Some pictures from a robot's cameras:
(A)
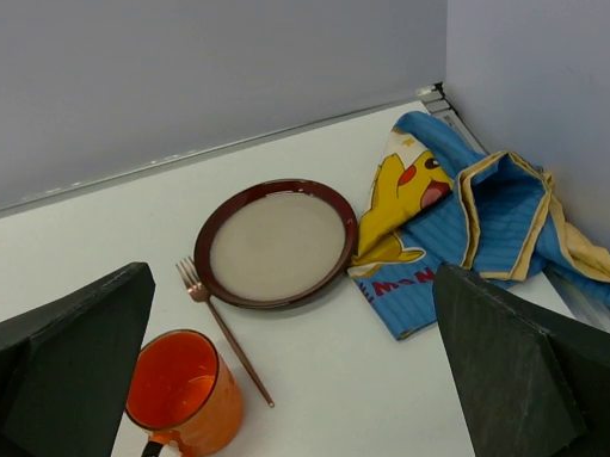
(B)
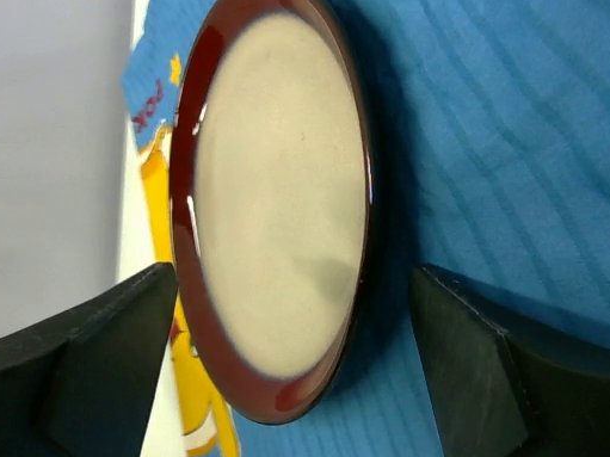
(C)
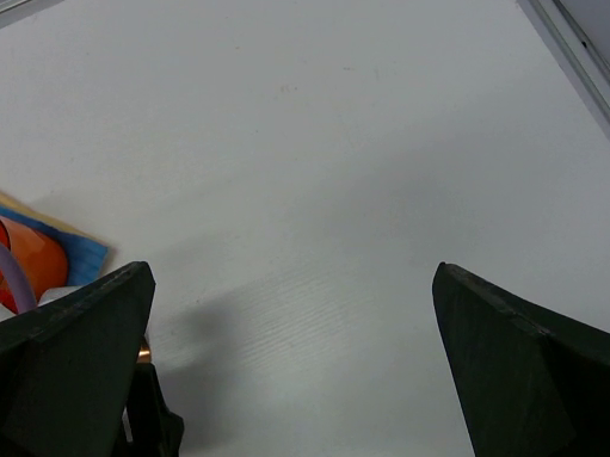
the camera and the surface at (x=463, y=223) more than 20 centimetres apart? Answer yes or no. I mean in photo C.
yes
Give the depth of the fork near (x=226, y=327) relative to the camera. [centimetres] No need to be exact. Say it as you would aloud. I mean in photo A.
fifty-two centimetres
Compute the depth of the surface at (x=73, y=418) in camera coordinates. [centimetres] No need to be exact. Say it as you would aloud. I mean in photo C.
ten centimetres
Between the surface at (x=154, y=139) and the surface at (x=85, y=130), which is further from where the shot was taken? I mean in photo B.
the surface at (x=85, y=130)
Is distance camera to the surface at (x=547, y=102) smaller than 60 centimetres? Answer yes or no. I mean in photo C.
yes
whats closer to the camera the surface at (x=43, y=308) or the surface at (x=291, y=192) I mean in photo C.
the surface at (x=43, y=308)
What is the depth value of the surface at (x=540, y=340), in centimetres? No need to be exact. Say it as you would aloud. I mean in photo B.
nine centimetres
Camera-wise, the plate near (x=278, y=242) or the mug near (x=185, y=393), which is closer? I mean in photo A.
the mug
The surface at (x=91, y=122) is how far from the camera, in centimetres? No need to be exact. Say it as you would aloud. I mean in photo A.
seventy centimetres
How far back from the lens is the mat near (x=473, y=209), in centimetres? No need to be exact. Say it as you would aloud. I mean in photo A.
forty-seven centimetres
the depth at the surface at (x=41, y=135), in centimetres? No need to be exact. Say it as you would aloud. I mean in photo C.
fifty centimetres
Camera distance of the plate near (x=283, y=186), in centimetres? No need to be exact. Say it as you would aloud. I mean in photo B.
twenty-one centimetres
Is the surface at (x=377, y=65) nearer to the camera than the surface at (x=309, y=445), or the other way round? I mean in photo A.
the surface at (x=309, y=445)
